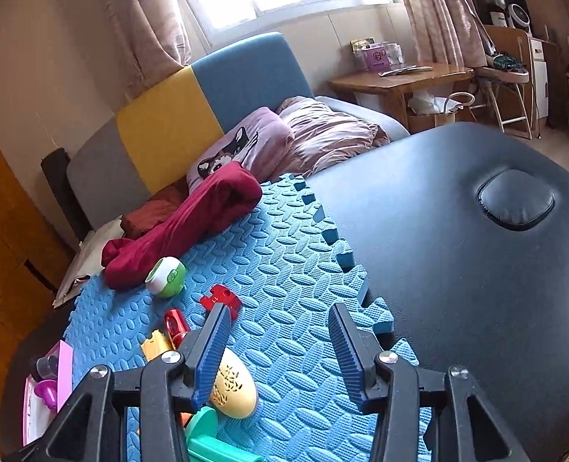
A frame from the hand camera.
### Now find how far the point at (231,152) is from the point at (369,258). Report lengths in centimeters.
about 59 centimeters

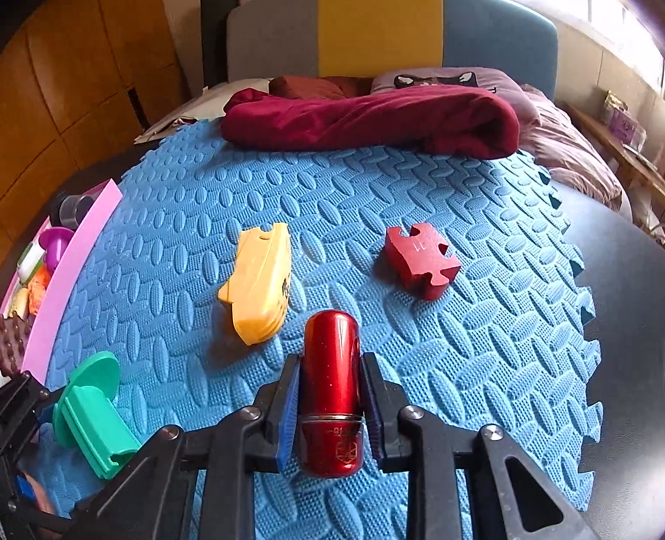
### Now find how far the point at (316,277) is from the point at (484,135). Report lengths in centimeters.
about 21 centimeters

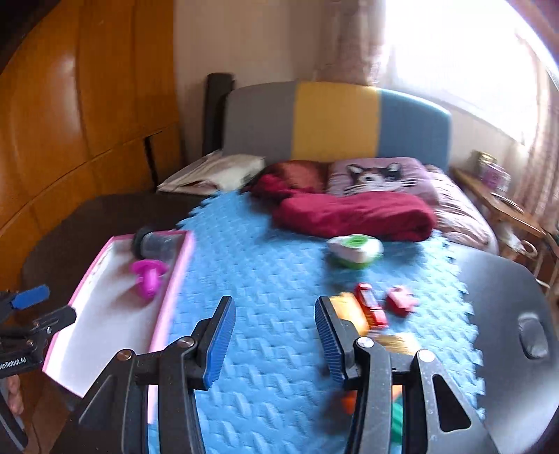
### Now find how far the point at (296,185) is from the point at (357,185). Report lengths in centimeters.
about 23 centimeters

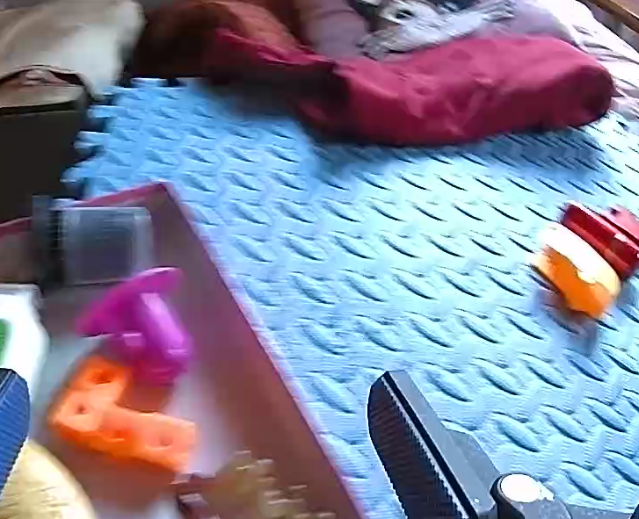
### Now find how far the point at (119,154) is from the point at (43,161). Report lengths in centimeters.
about 7 centimeters

